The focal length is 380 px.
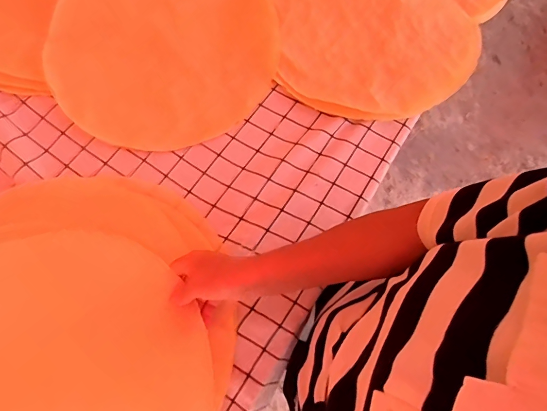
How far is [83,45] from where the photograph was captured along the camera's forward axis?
555 mm

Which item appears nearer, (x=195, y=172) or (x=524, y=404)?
(x=524, y=404)

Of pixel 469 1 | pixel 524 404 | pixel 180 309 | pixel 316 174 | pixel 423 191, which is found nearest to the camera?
pixel 524 404

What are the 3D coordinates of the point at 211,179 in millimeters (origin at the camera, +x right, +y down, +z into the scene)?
(-89, -39, 542)

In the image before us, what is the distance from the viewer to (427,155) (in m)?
1.38

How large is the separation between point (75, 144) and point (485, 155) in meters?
1.39

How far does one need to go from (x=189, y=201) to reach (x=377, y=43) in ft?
1.26

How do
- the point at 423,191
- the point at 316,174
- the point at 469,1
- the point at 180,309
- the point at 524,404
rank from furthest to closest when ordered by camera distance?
the point at 423,191
the point at 469,1
the point at 316,174
the point at 180,309
the point at 524,404

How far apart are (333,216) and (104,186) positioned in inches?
12.56

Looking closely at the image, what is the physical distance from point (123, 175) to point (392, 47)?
456mm

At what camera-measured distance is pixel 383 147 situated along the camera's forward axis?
562mm

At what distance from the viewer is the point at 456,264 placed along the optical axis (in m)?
0.26

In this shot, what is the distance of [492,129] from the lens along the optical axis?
4.665 feet

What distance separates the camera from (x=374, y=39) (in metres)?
0.59

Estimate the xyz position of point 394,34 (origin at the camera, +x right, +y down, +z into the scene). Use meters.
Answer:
(0.195, -0.277, 0.588)

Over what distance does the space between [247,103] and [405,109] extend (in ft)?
0.78

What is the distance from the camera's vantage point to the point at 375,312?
0.35 m

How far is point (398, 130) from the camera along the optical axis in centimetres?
56.4

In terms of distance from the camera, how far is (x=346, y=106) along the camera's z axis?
0.56 metres

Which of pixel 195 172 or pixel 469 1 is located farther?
pixel 469 1

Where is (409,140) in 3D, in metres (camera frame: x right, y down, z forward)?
(0.502, -0.241, 1.381)

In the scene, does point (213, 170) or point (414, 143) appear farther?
point (414, 143)

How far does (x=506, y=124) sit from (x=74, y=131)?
149.8 centimetres
